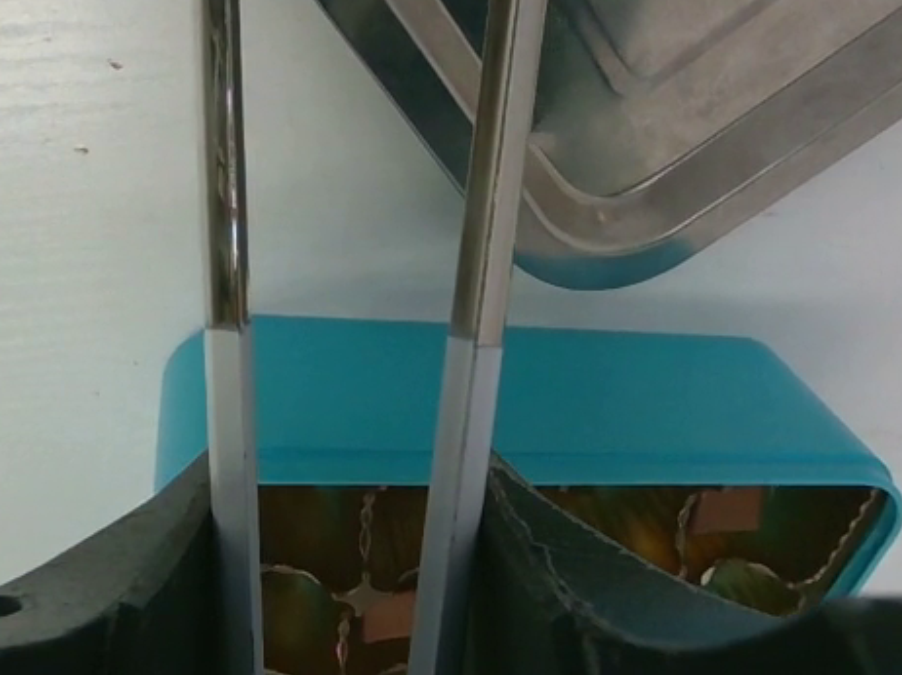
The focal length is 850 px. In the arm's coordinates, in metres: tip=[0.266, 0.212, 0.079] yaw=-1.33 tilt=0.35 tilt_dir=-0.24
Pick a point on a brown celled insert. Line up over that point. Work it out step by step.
Brown celled insert: at (760, 543)
Going straight down, the gripper lands at: (302, 263)
Gap right in the picture ≈ 0.118 m
Gap up in the picture ≈ -0.075 m
Picture right, in the arm's axes = (cos(yaw), sin(yaw)) = (cos(-1.33), sin(-1.33)) = (0.238, -0.971)
Picture up, in the arm's axes = (-sin(yaw), cos(yaw)) = (0.971, 0.238)
Move = gap right × picture right + gap up × picture up = 0.118 × (0.238, -0.971) + (-0.075) × (0.971, 0.238) = (-0.045, -0.132) m
New position = tip + move = (0.266, 0.212) + (-0.045, -0.132) = (0.221, 0.080) m
Distance to move = √((-0.045)² + (-0.132)²) = 0.139 m
Already lined up (within 0.02 m)? 0.139 ≥ 0.02, so no
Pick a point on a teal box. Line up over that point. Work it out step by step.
Teal box: at (633, 408)
Going straight down, the gripper lands at: (302, 263)
Gap right in the picture ≈ 0.076 m
Gap up in the picture ≈ -0.028 m
Picture right, in the arm's axes = (cos(yaw), sin(yaw)) = (cos(-1.33), sin(-1.33)) = (0.238, -0.971)
Picture up, in the arm's axes = (-sin(yaw), cos(yaw)) = (0.971, 0.238)
Move = gap right × picture right + gap up × picture up = 0.076 × (0.238, -0.971) + (-0.028) × (0.971, 0.238) = (-0.009, -0.080) m
New position = tip + move = (0.266, 0.212) + (-0.009, -0.080) = (0.257, 0.132) m
Distance to move = √((-0.009)² + (-0.080)²) = 0.081 m
Already lined up (within 0.02 m)? 0.081 ≥ 0.02, so no
